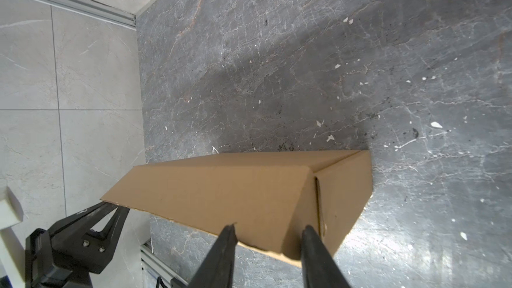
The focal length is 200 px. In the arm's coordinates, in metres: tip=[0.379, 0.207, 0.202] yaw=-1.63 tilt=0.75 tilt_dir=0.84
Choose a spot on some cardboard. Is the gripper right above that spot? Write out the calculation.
Cardboard: at (273, 193)
Where the gripper would land: (271, 234)
Offset right in the picture ≈ -0.010 m
Offset up in the picture ≈ 0.012 m
Picture right, in the arm's axes = (cos(yaw), sin(yaw)) = (cos(-1.63), sin(-1.63)) = (-0.059, -0.998)
Picture up, in the arm's axes = (-sin(yaw), cos(yaw)) = (0.998, -0.059)
Move = offset right × picture right + offset up × picture up = -0.010 × (-0.059, -0.998) + 0.012 × (0.998, -0.059) = (0.013, 0.009) m
Target = tip + move = (0.379, 0.207) + (0.013, 0.009) = (0.392, 0.216) m
Length of the move = √(0.013² + 0.009²) = 0.016 m
Lined up (within 0.02 m)? 0.016 < 0.02, so yes
